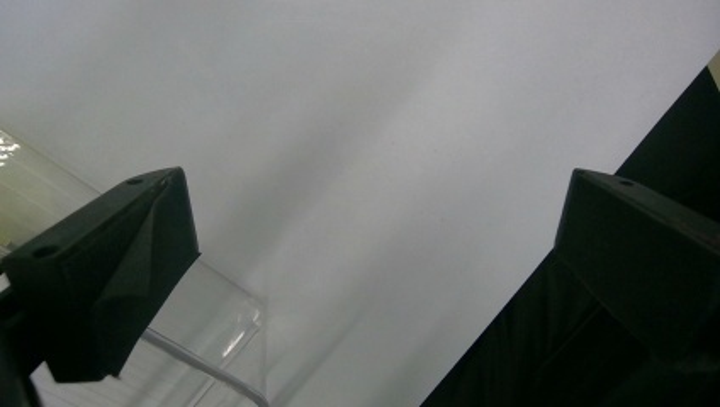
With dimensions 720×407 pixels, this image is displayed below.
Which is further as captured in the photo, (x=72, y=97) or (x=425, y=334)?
(x=425, y=334)

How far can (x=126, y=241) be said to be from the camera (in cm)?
6.4

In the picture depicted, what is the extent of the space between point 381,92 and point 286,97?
0.154 feet

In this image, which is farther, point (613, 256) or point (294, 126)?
point (294, 126)

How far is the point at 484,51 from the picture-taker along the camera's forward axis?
0.193m

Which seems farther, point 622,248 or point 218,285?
point 218,285

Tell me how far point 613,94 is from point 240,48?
210 millimetres

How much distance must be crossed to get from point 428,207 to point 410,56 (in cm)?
7.9

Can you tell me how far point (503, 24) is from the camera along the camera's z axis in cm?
19.3

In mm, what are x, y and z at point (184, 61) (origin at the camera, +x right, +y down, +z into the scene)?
(-78, -63, 162)

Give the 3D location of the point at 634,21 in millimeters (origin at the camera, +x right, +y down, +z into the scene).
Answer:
(158, -105, 211)

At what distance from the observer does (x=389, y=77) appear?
0.604 ft

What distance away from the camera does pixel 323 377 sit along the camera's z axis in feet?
0.670

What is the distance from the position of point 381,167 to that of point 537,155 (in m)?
0.094

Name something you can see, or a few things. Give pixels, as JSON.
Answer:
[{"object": "clear plastic rectangular tray", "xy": [211, 340]}]

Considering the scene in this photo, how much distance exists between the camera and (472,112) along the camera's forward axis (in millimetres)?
198

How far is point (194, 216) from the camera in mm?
174

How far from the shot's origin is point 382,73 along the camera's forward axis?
0.183 metres
